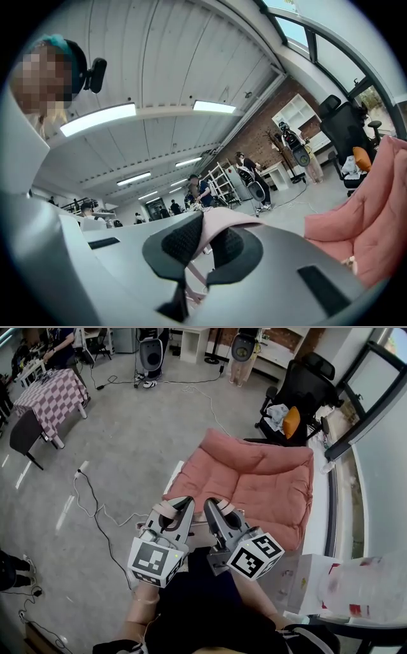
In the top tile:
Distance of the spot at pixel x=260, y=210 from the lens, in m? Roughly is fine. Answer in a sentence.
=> Along the camera's viewing axis, the spot at pixel x=260, y=210 is 2.33 m out.
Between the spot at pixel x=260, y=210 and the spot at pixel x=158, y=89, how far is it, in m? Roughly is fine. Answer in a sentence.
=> The straight-line distance between the spot at pixel x=158, y=89 and the spot at pixel x=260, y=210 is 3.69 m.
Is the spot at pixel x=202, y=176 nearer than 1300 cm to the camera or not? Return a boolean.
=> True
